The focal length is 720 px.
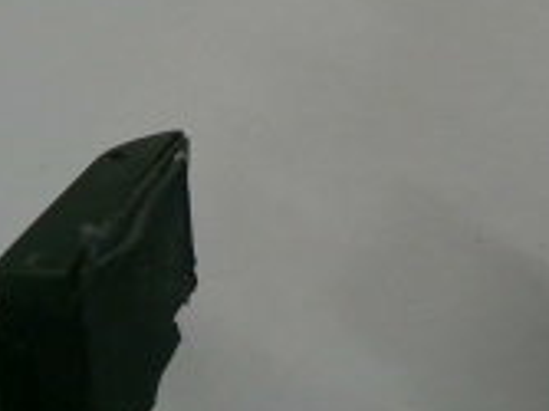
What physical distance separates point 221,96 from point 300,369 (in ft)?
0.209

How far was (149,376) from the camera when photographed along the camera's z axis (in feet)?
0.273

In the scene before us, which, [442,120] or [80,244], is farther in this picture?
[442,120]

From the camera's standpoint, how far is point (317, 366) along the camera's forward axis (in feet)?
0.430

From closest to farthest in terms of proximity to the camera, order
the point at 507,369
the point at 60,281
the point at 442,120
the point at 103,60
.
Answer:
1. the point at 60,281
2. the point at 507,369
3. the point at 442,120
4. the point at 103,60

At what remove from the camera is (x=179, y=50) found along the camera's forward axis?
0.558ft

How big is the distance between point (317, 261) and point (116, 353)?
6.8 cm

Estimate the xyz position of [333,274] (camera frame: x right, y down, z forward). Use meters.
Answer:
(0.012, 0.013, 0.138)

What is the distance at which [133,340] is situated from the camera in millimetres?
79

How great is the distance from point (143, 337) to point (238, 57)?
97 mm

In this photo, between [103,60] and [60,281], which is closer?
[60,281]

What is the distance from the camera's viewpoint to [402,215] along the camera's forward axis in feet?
0.457

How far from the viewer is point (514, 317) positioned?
126 millimetres

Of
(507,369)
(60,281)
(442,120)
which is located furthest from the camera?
(442,120)

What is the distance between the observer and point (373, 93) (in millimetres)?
153

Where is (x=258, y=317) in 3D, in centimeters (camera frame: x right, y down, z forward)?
(-0.3, 2.1, 13.8)

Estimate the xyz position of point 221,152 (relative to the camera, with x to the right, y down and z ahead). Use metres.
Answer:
(-0.011, -0.011, 0.155)

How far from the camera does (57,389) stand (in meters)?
0.072

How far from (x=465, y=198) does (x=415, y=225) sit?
1.1 centimetres

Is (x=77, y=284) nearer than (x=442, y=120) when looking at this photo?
Yes

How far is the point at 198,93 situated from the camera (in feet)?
0.536

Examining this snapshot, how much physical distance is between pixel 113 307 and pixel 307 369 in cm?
6.3

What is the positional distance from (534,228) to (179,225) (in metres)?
0.073
